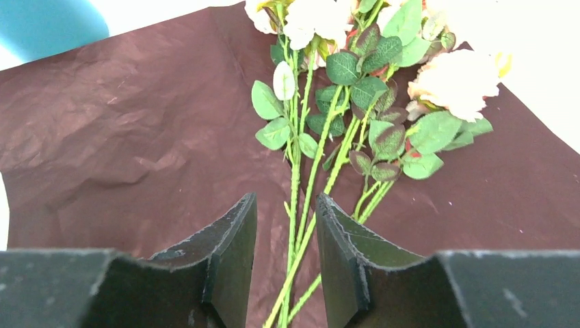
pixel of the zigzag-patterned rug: No zigzag-patterned rug visible.
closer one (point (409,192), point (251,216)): Point (251,216).
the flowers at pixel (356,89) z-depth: 0.289 m.
